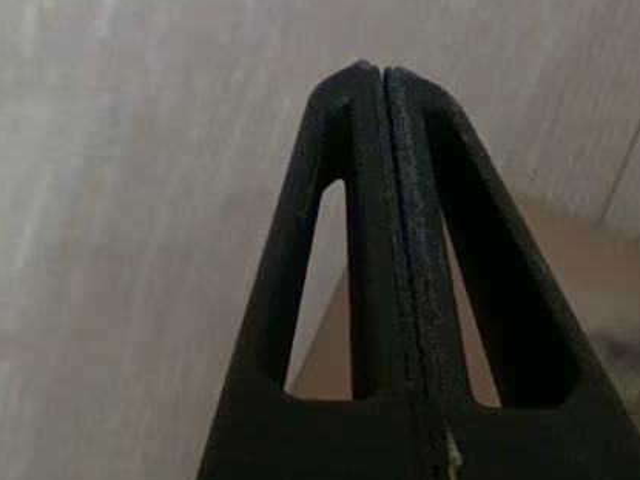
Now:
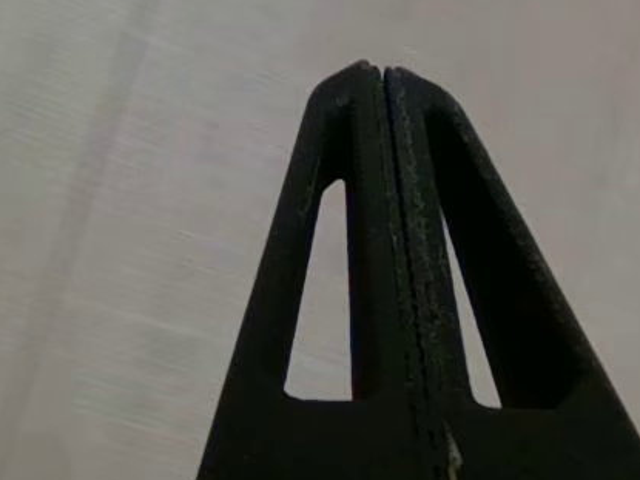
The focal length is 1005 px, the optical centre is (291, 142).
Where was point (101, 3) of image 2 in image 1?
out of view
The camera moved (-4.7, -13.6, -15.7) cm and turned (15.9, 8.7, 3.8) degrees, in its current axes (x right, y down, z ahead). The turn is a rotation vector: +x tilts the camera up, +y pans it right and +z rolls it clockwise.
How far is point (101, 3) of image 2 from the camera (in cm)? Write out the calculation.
In image 1: out of view, so can't triangulate
Depth by eye ≈ 26.5 cm
